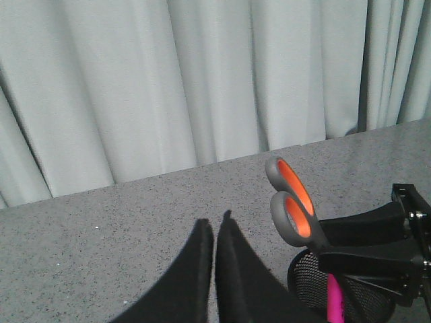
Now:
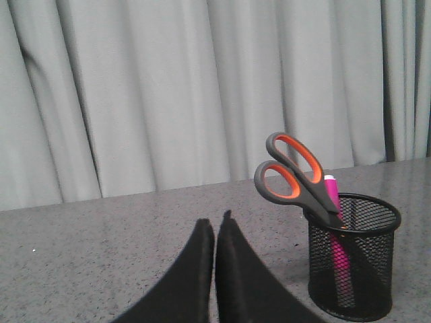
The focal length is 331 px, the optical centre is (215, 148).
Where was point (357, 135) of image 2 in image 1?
[331, 105]
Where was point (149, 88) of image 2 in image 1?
[93, 68]
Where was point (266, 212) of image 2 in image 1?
[237, 218]
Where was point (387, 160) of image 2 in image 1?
[358, 128]
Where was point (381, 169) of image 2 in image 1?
[353, 144]
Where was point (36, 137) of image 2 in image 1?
out of view
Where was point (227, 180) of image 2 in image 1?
[194, 165]
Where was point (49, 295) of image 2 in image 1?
out of view
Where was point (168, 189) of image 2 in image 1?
[128, 178]
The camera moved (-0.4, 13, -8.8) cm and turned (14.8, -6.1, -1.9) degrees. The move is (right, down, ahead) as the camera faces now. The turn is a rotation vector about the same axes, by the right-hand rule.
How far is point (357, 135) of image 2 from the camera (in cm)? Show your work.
In image 1: (331, 105)
Lens distortion: small
Corrected for the turn = (331, 105) rotated by (-14.8, 6.1, 1.9) degrees = (373, 196)
Parallax in y = 196 − 135 = 61 px
Pixels from centre = 196 − 148 = 48 px
Depth = (focal length × move down − pixels from centre × move ahead) / parallax = (331 × 13 − 48 × (-8.8)) / 61 = (4303 − (-422.4)) / 61 = 4725.4 / 61 = 77.5 cm
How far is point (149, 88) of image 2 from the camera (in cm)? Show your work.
In image 1: (93, 68)
Lens distortion: small
Corrected for the turn = (93, 68) rotated by (-14.8, 6.1, 1.9) degrees = (136, 153)
Parallax in y = 153 − 88 = 65 px
Pixels from centre = 153 − 148 = 5 px
Depth = (focal length × move down − pixels from centre × move ahead) / parallax = (331 × 13 − 5 × (-8.8)) / 65 = (4303 − (-44)) / 65 = 4347 / 65 = 66.9 cm
